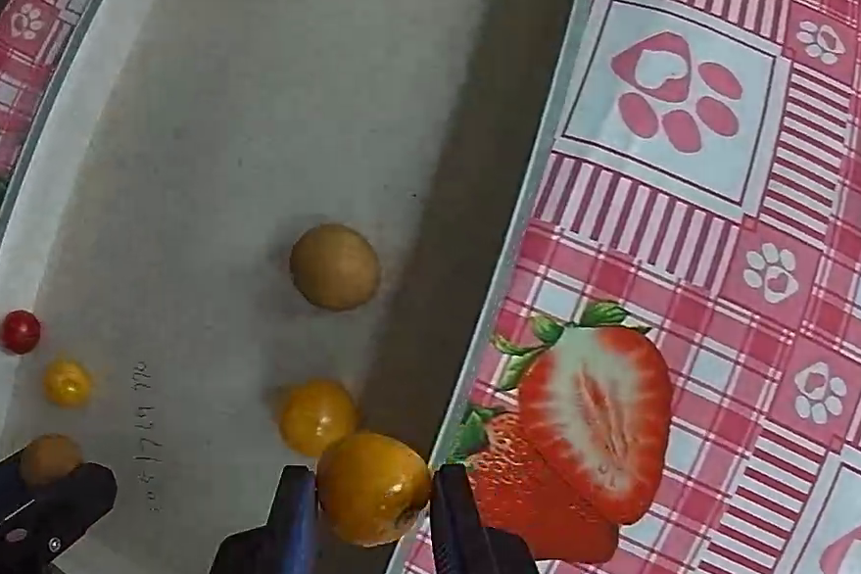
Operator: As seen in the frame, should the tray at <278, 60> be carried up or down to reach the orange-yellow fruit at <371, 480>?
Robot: Down.
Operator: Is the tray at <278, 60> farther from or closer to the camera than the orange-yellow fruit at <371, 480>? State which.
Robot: Farther.
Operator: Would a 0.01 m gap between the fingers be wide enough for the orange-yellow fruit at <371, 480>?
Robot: No.
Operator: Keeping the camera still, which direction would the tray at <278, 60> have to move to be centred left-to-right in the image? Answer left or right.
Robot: Right.
